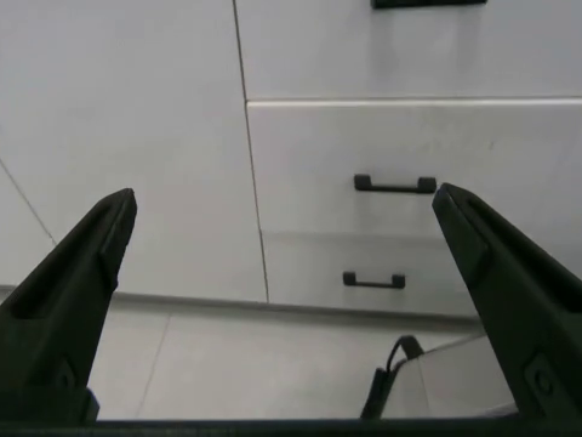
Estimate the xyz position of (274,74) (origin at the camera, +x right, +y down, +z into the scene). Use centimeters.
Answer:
(-2.0, -16.0, 44.4)

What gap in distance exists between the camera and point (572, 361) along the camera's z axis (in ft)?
0.253

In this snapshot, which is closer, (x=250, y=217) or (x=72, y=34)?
(x=72, y=34)

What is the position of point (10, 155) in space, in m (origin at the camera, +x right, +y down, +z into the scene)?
(-0.403, -0.090, 0.536)

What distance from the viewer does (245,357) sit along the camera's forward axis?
0.755 metres

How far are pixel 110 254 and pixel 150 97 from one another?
0.415 metres

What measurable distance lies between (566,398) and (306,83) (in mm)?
417

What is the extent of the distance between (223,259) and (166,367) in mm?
267

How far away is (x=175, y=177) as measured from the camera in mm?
547

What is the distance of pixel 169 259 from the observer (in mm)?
666

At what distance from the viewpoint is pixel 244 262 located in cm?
65.9

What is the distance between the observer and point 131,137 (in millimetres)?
506

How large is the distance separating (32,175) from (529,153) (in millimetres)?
672

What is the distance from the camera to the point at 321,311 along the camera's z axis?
78.8 cm

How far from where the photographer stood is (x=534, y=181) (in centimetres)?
52.7

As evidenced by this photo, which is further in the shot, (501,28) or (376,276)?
(376,276)

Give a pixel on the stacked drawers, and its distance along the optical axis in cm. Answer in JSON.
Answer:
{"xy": [420, 145], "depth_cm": 49.3}
